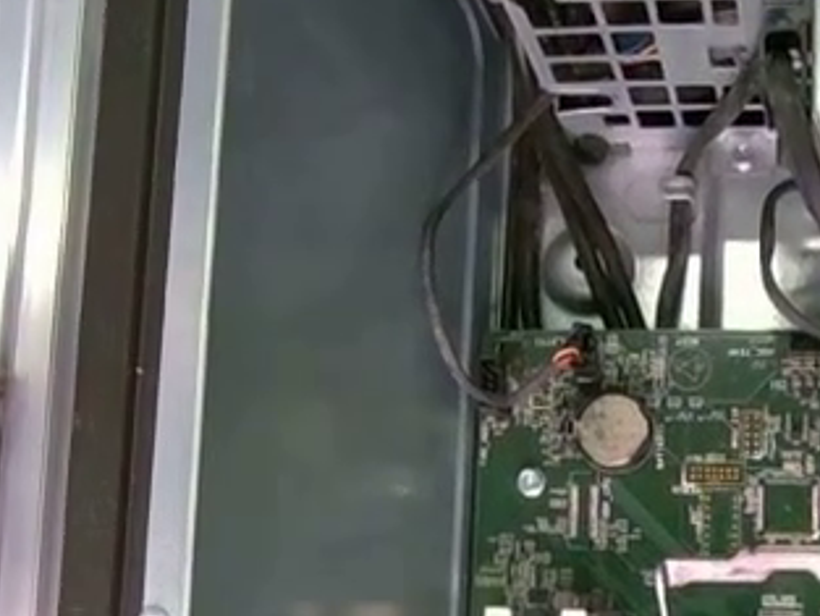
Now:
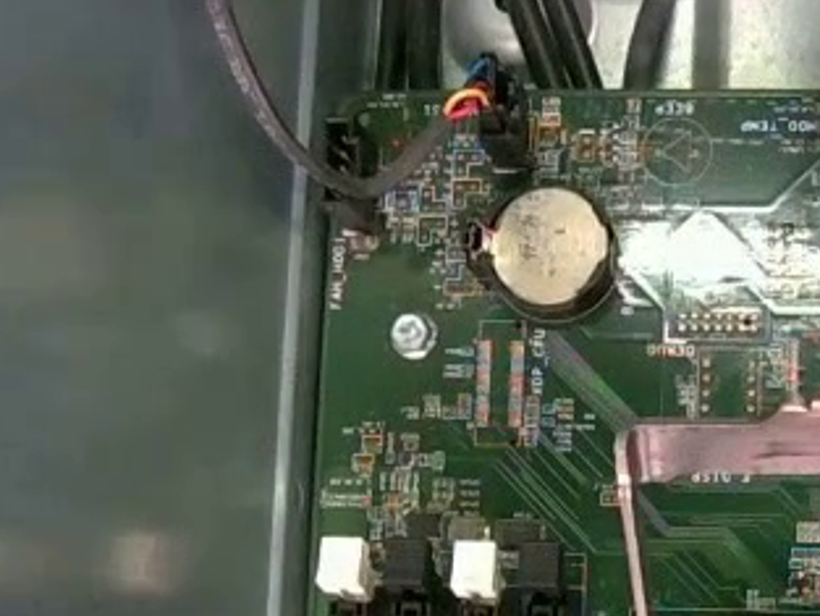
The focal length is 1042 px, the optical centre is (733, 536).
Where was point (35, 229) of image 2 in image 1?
[371, 468]
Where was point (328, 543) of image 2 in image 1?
[490, 612]
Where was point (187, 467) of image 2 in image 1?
[418, 572]
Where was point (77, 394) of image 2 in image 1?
[382, 544]
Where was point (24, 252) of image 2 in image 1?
[367, 481]
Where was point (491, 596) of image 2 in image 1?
out of view
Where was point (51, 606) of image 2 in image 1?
out of view
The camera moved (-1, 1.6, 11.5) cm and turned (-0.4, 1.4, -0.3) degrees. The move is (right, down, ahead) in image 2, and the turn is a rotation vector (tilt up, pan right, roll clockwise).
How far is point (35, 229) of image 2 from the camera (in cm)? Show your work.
Match in image 1: (371, 468)
Lens distortion: too large to triangulate
Depth ≈ 11.1 cm
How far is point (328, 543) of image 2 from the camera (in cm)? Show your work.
Match in image 1: (490, 612)
Lens distortion: small
With the camera's turn undone = (490, 612) rotated by (0.4, -1.4, 0.3) degrees = (463, 604)
Disparity in x = 463 − 328 = 135 px
Pixels from centre = 463 − 733 = -270 px
Depth = (focal length × move right − pixels from centre × move ahead) ÷ disparity = (1042 × (-1) − (-270) × 11.5) ÷ 135 = (-1042 − (-3105)) ÷ 135 = 2063 ÷ 135 = 15.3 cm
